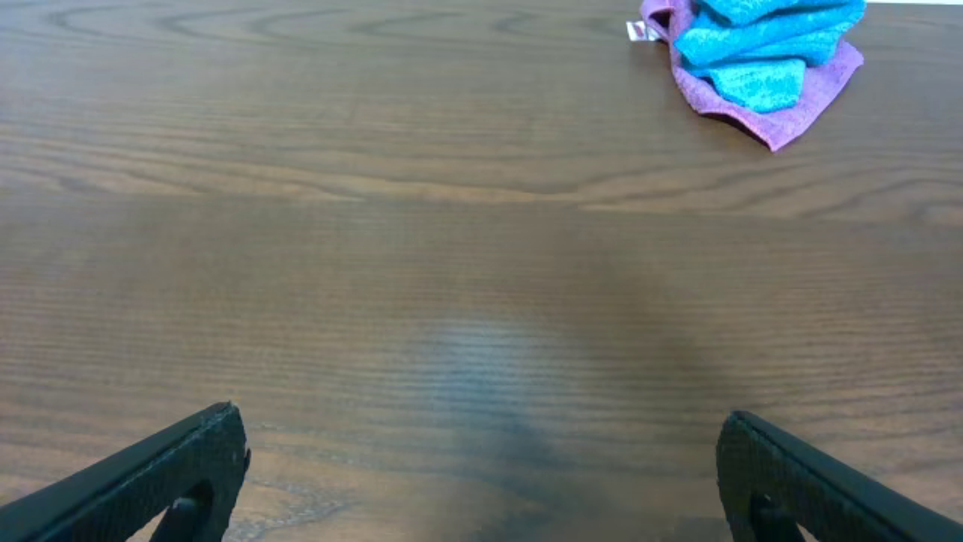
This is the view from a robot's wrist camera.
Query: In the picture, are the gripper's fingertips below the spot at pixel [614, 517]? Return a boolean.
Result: false
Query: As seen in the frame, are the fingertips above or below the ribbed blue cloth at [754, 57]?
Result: below
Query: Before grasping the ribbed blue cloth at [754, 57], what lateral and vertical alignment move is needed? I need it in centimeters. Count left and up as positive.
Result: (-22.2, +6.4)
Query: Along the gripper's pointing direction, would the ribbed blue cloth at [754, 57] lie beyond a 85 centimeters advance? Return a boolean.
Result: false
